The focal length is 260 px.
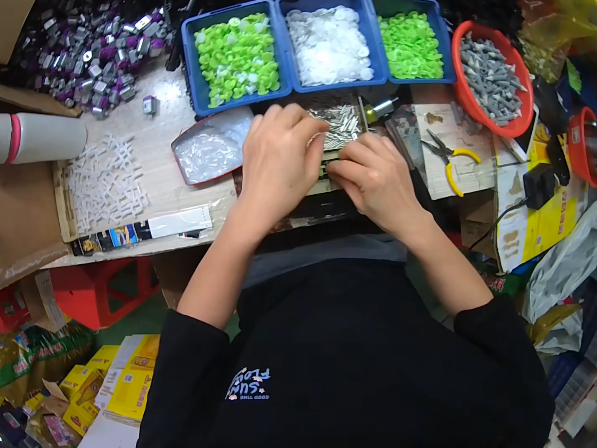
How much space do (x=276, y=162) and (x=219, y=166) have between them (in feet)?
0.451

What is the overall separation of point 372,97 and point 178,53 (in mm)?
279

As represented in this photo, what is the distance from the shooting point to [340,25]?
0.258 meters

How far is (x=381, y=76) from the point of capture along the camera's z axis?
0.900 feet

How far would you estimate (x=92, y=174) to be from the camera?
0.314m

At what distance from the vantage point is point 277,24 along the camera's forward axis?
0.240 meters

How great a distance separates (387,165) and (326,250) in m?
0.229

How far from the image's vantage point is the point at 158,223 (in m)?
0.341

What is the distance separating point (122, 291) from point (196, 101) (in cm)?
79.4

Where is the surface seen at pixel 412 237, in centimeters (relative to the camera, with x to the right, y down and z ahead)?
(12.7, 1.6, 26.6)

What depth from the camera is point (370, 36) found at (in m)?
0.255

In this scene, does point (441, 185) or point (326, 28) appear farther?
point (441, 185)

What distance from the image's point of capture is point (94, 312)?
627 millimetres

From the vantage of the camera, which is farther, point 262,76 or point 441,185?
point 441,185

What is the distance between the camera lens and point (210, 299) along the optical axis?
0.265 meters

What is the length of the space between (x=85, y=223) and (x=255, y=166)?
0.349 metres

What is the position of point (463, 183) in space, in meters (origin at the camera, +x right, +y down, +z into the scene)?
(0.278, -0.066, 0.364)

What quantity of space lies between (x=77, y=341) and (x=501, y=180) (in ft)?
6.614

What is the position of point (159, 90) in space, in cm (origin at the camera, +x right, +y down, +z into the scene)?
(-20.4, -19.4, 29.9)

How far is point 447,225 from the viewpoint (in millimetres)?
1074
